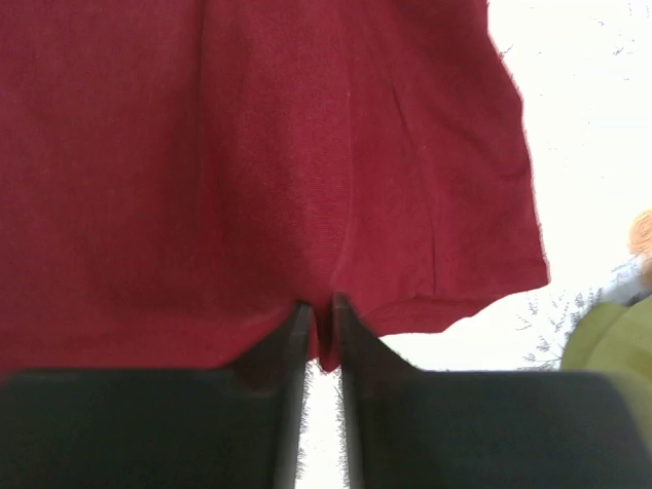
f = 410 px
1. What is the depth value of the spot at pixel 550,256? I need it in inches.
Approximately 11.0 inches.
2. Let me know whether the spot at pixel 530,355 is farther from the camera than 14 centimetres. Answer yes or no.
Yes.
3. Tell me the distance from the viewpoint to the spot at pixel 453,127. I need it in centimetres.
Approximately 21.9 centimetres.
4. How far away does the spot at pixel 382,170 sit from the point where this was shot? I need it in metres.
Approximately 0.216 metres.
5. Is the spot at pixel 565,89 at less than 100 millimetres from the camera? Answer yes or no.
No.
